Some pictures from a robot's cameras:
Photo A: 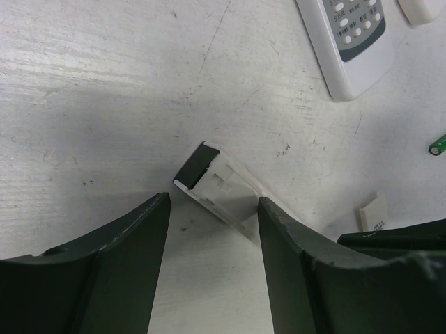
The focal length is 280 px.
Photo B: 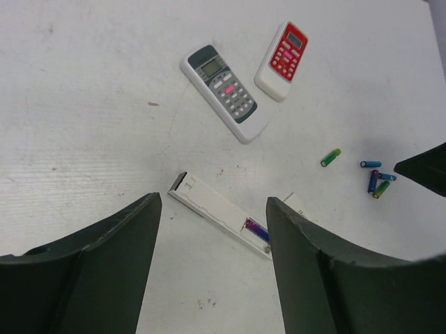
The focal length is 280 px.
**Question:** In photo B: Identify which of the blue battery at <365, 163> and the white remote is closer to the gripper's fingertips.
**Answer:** white remote

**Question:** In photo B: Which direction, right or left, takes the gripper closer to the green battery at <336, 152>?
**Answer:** right

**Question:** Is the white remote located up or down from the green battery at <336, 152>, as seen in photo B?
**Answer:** up

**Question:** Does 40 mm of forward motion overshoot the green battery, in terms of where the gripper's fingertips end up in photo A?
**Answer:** no

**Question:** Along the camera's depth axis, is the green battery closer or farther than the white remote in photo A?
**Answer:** farther

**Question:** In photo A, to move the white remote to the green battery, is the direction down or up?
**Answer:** down

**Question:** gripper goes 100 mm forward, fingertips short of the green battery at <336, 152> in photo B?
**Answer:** yes

